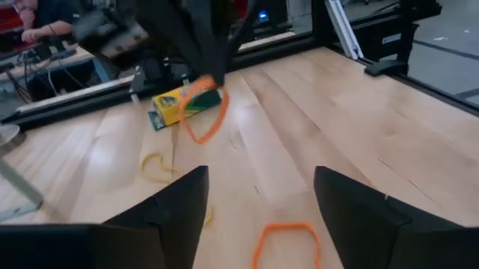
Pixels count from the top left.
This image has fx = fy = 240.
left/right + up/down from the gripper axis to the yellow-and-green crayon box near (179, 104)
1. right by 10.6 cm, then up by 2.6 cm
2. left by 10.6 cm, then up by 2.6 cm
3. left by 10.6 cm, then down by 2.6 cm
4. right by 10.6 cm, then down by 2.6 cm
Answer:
3. left by 10.6 cm, then down by 2.6 cm
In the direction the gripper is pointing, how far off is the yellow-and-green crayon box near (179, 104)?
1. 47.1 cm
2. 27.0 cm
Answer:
2. 27.0 cm
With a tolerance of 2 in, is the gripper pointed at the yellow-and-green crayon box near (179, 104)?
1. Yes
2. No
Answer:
2. No
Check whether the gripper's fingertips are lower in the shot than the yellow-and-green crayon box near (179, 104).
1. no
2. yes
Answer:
2. yes
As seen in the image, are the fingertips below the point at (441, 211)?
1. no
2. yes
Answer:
1. no
